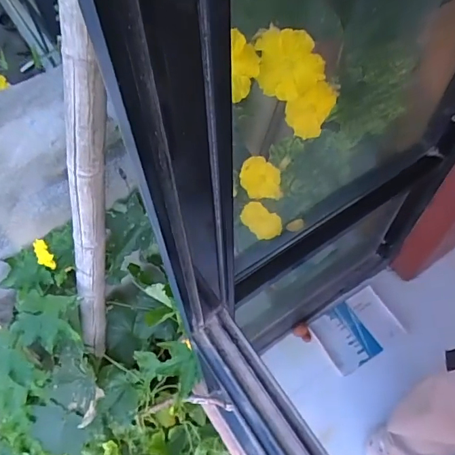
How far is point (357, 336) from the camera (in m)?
1.45
